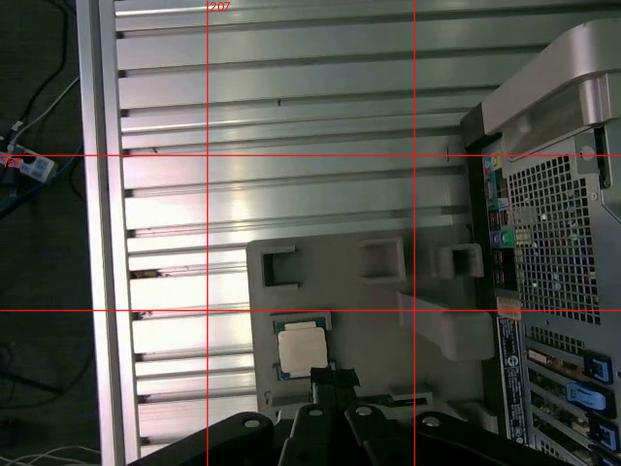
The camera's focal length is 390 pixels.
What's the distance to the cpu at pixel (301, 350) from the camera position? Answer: 34.8cm
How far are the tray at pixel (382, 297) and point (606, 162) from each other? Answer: 20.4cm
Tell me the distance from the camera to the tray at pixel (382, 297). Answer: 36.6cm
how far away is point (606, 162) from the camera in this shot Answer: 22.7cm
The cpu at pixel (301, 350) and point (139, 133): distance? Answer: 26.1cm
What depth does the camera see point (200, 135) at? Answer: 37.5cm
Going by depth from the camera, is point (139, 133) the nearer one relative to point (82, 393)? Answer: Yes
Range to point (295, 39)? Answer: 38.0cm
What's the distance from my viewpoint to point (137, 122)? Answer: 37.3cm
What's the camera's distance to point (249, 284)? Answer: 36.5cm
